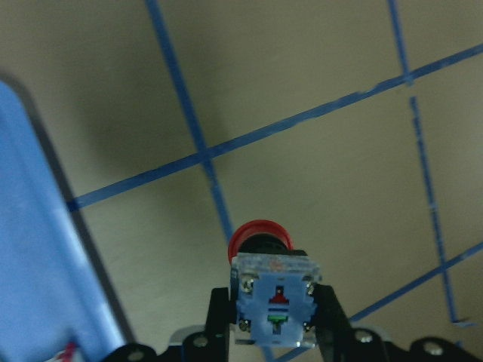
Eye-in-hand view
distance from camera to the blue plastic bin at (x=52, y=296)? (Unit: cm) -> Estimated at 29.8 cm.
